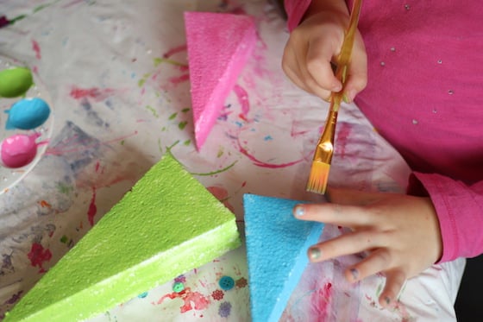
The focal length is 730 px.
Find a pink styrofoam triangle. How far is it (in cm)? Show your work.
Location: (216, 61)
Opposite edges: (198, 149), (224, 13)
Size in the image = √((224 - 198)² + (149 - 13)²) = 138 px
Actual size ≈ 12.0 cm
Distance from the camera = focal length × actual size / size in the image = 730 × 12.0 / 138 = 63.5 cm
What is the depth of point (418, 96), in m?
0.599
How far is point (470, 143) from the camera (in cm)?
59.8
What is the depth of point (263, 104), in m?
0.631
